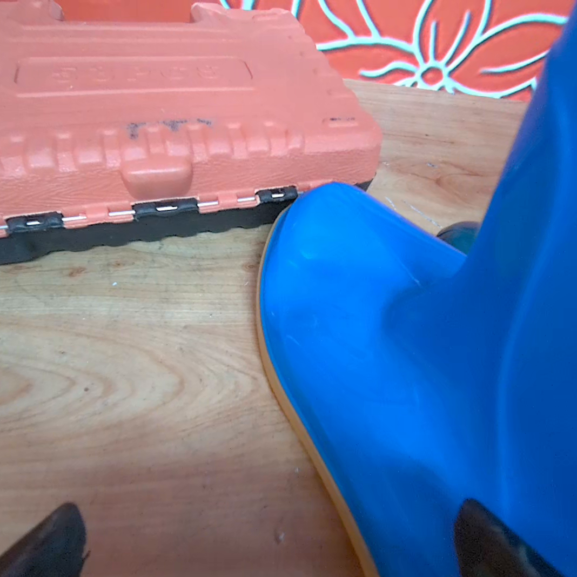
In a straight line, how far is the orange tool case near (41, 136) from the fingertips? Answer in centimeters. Digits only.
20.3

